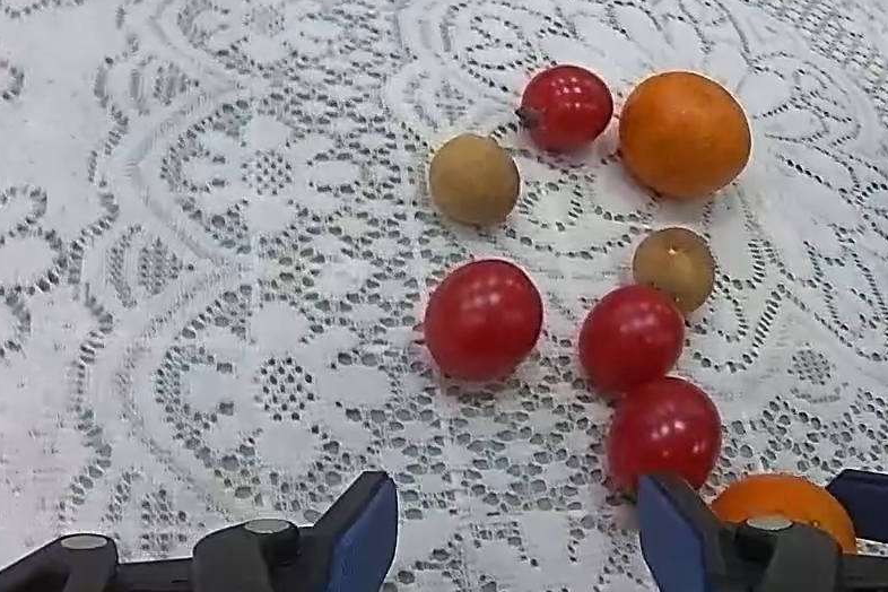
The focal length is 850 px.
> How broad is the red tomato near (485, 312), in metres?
0.03 metres.
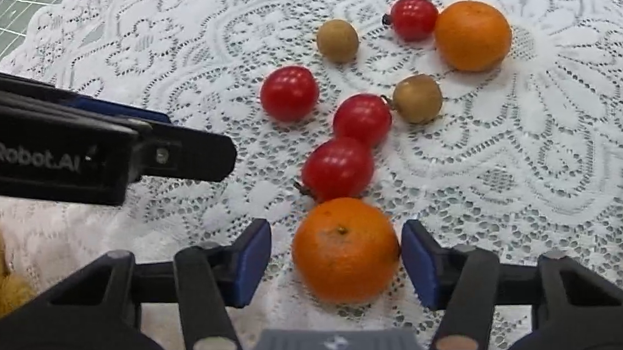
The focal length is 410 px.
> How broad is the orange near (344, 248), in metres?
0.04 metres.
